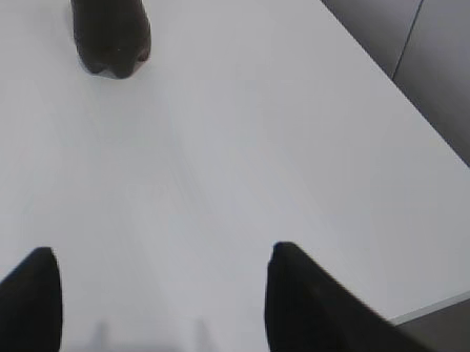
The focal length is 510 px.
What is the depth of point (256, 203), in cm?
34.7
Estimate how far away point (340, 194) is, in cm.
34.8
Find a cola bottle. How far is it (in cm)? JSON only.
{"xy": [113, 39], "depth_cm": 39.2}
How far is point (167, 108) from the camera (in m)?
0.400
